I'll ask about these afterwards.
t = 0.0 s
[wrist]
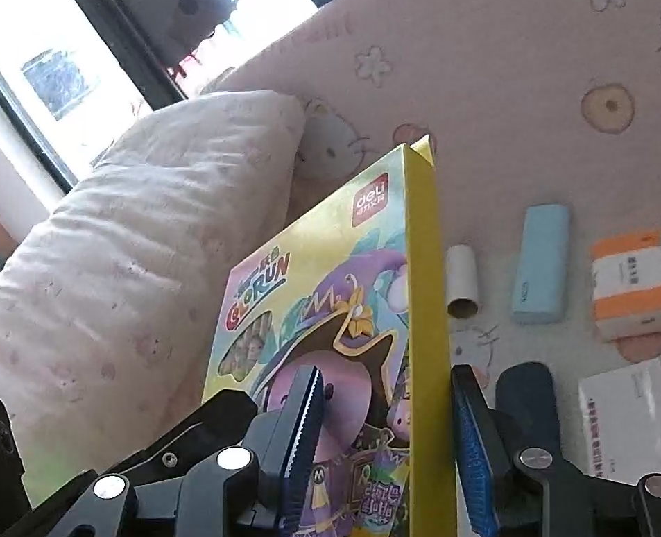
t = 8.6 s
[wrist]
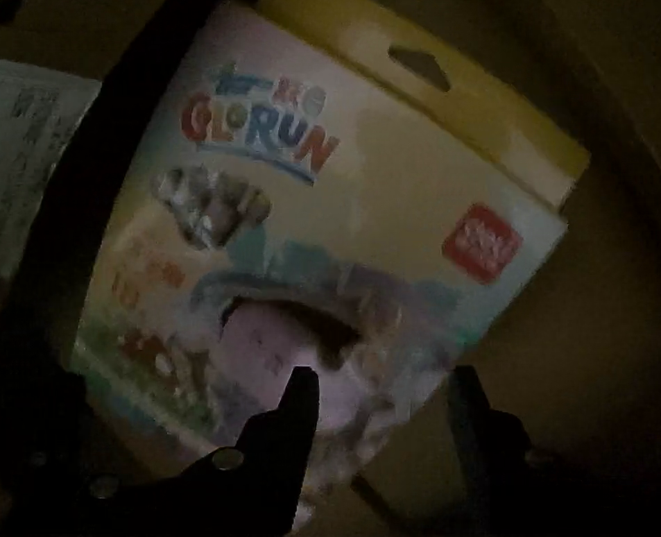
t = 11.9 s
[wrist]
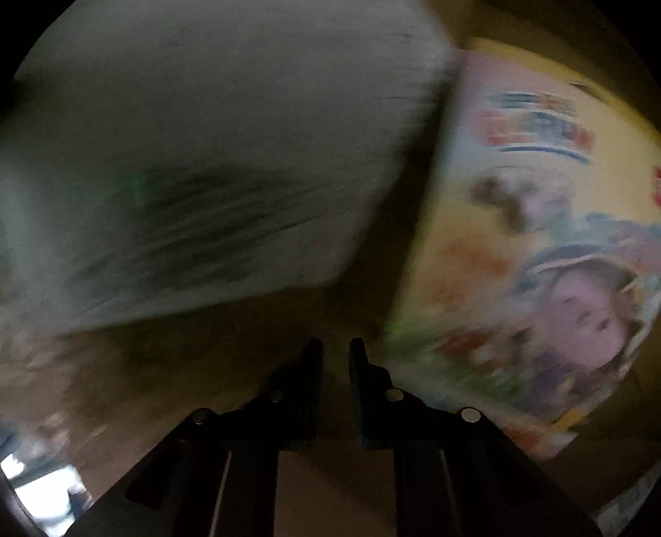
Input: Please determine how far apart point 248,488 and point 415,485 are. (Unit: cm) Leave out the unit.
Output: 3.9
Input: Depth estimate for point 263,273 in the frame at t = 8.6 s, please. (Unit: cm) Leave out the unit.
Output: 13.0
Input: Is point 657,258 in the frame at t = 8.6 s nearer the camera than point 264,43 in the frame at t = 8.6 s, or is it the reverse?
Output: point 264,43 in the frame at t = 8.6 s
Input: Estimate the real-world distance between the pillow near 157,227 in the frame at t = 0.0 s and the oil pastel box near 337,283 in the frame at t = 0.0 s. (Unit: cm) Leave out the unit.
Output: 34.0
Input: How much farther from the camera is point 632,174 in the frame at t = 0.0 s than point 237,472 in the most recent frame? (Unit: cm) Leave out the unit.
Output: 36.2
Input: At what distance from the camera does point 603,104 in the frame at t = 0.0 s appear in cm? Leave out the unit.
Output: 39.3
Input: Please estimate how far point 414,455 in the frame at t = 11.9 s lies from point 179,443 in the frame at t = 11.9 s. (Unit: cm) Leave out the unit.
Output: 6.3
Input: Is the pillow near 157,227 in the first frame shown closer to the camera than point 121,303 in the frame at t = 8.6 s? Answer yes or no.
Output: no
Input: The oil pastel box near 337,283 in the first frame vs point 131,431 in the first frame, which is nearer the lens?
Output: oil pastel box near 337,283 in the first frame
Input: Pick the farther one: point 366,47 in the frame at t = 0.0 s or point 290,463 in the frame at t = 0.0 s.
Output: point 366,47 in the frame at t = 0.0 s
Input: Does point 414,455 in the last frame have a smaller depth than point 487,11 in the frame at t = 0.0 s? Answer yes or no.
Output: yes
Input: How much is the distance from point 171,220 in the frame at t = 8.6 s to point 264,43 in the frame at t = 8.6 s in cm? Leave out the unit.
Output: 6.0
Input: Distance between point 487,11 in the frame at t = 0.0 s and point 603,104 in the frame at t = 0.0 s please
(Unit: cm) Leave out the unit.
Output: 17.5
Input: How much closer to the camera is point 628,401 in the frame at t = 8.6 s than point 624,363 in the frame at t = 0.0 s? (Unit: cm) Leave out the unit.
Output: 17.8
